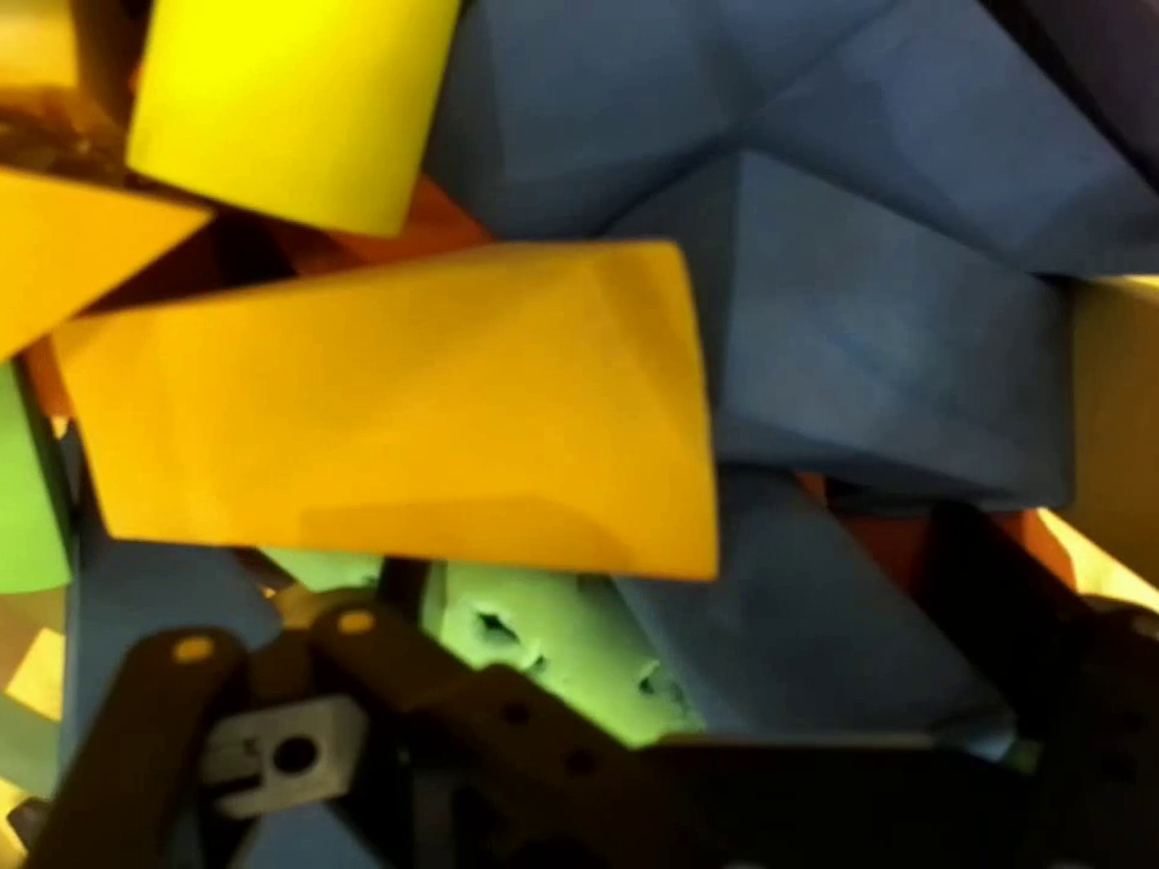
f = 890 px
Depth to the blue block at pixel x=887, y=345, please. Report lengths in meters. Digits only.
0.128
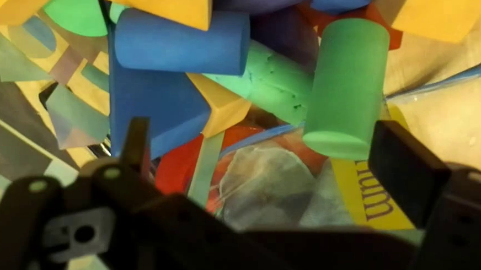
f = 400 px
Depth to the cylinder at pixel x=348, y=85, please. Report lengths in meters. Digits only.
0.217
